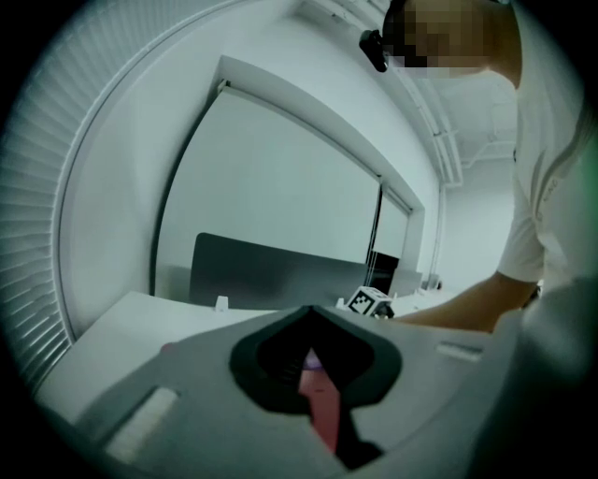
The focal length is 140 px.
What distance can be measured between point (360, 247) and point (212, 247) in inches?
37.98

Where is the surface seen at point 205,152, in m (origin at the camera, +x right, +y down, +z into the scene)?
(-0.424, -0.374, 0.474)

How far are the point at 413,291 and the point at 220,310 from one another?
1.581 m

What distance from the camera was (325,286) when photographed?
2.078ft

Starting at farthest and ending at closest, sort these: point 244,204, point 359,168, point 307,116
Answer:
1. point 359,168
2. point 307,116
3. point 244,204

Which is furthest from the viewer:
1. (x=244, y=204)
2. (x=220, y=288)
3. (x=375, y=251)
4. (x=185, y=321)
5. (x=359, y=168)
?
(x=375, y=251)

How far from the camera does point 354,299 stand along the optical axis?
0.308 m

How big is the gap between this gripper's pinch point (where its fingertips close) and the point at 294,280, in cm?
45.4

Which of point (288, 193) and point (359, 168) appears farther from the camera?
point (359, 168)

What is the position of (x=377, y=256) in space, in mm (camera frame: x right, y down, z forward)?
(678, 165, 1219)

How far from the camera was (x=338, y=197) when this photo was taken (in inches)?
34.63

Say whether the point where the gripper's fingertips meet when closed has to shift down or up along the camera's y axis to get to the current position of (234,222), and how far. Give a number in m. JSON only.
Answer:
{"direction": "up", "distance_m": 0.127}

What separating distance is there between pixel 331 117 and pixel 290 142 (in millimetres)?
296

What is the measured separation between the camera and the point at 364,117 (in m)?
0.750

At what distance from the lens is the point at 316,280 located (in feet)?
1.974

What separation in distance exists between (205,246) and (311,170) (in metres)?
0.660

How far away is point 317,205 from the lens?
797 millimetres

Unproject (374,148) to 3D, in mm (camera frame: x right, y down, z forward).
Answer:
(487, -631, 820)

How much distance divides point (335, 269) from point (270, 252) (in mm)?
333

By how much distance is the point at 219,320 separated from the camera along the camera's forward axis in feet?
1.195

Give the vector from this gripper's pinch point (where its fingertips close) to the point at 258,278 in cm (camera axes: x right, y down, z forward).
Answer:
(-16.9, 8.5, 36.3)

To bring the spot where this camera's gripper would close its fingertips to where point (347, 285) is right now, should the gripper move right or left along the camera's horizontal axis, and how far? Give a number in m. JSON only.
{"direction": "right", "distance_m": 0.221}

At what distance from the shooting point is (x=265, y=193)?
0.639 meters

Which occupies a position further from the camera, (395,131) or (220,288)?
(395,131)

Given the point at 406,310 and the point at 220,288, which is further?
the point at 406,310

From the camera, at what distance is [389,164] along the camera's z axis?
3.047 feet

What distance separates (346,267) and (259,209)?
0.510 metres
